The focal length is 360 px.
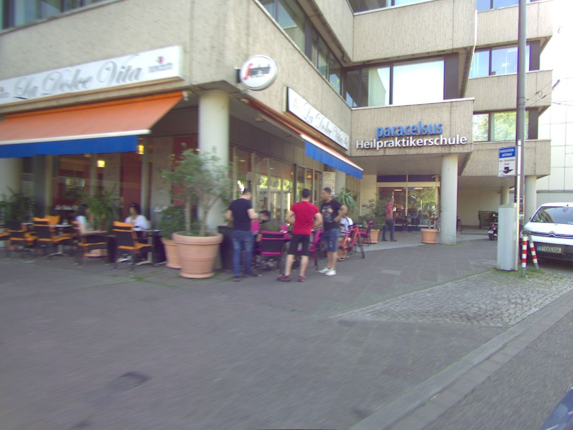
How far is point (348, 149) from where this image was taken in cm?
1484

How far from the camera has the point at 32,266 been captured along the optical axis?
23.5 feet

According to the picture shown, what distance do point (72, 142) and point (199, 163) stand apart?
2.69 metres

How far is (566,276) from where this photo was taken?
8.03 m

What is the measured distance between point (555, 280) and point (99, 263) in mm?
9780

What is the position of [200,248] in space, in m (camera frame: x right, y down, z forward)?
(-1.53, 0.58, 6.42)

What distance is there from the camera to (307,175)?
644 inches

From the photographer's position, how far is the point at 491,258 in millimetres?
10327

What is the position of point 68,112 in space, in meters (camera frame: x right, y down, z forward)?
(-5.11, -2.31, 8.49)

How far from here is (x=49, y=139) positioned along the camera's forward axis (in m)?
7.41

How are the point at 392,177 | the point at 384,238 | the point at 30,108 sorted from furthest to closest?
the point at 392,177
the point at 384,238
the point at 30,108

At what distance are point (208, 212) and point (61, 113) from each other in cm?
454

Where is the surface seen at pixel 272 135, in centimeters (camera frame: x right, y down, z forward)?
(-42, -240, 1121)

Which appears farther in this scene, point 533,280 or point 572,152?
point 572,152

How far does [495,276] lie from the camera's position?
25.8ft

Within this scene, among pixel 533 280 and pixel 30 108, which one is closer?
pixel 533 280

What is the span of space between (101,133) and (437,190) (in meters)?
19.2

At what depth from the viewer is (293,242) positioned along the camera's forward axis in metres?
6.87

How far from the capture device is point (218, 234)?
263 inches

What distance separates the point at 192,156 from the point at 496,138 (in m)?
21.0

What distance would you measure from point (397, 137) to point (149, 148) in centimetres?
935

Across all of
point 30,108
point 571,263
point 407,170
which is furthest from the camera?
point 407,170

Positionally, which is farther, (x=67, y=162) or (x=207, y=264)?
(x=67, y=162)
